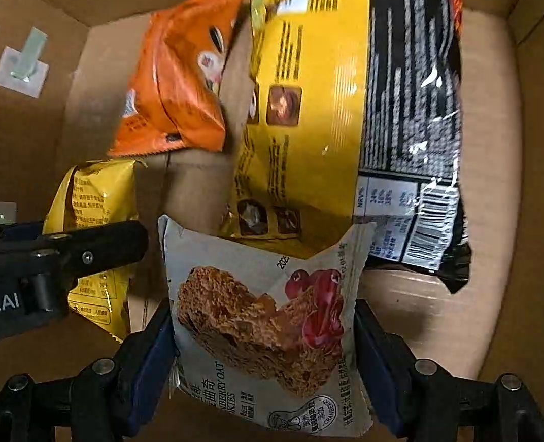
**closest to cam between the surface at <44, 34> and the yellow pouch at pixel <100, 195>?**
The yellow pouch at pixel <100, 195>.

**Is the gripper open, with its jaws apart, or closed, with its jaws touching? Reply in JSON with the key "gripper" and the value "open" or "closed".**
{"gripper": "open"}

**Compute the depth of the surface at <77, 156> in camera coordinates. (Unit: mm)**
252 mm.

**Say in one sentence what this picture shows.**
Several colourful snack-style packets lie in a cardboard box, with a white one between the black jaws of a gripper.

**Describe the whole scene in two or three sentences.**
The view looks down into a brown cardboard box holding shiny packets in orange, yellow, black and white. The white packet, printed with a picture of brown food and something red, is at the bottom between two black gripper jaws. Another black part reaches in from the left, in front of a small yellow packet.

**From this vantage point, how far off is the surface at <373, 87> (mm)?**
134 mm.

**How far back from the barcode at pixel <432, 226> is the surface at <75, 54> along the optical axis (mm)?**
112 mm.

